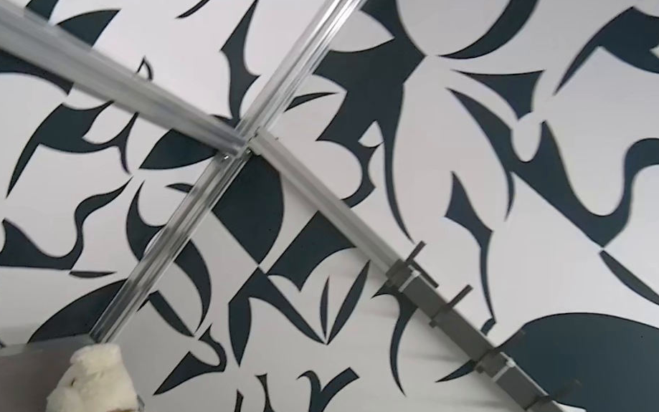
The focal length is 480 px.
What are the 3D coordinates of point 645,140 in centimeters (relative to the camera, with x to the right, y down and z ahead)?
(37.2, -6.7, 67.3)

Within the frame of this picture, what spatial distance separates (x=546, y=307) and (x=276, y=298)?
14.80 inches

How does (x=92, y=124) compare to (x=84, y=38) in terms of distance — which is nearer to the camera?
(x=84, y=38)

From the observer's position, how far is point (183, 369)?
0.805 m

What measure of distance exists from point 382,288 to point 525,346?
0.195m

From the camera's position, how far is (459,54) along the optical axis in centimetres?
74.7

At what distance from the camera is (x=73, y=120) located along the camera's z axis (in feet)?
1.731

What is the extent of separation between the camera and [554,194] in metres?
0.690

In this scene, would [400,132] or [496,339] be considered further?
[400,132]

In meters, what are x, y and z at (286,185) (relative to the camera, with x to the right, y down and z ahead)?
(-0.074, -0.029, 0.794)

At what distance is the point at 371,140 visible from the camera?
766mm

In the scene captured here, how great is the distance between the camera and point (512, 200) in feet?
2.306

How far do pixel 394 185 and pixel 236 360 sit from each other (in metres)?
0.367

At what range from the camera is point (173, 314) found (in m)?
0.824

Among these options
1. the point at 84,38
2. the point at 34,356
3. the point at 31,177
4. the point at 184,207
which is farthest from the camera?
the point at 184,207

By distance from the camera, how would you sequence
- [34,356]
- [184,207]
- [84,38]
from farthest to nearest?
[184,207] > [34,356] > [84,38]

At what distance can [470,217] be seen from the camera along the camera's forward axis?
2.344ft

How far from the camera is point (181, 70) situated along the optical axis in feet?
2.028

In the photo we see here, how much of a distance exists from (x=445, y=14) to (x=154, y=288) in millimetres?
624

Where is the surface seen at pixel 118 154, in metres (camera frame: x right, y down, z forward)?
(-0.284, -0.066, 0.619)

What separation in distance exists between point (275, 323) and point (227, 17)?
0.429 meters

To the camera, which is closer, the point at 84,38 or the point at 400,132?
the point at 84,38

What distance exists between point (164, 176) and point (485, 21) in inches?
19.78
